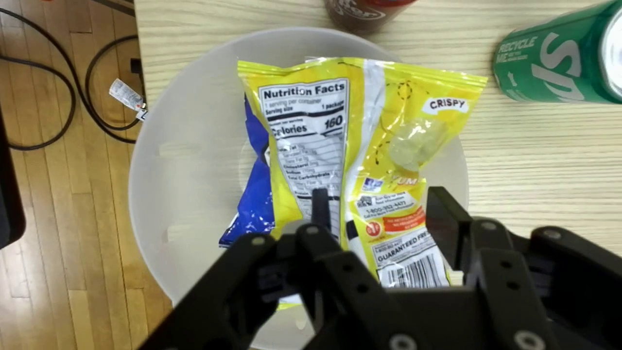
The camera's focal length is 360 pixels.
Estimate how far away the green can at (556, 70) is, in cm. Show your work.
Physical size ≈ 5.2 cm
Endpoints: (556, 18), (556, 102)
Size in the image = 102 - 18 = 84 px
Distance = focal length · physical size / size in the image = 360 · 5.2 / 84 = 22.3 cm
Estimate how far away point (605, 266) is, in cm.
10.1
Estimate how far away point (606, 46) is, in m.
0.183
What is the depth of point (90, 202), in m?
1.101
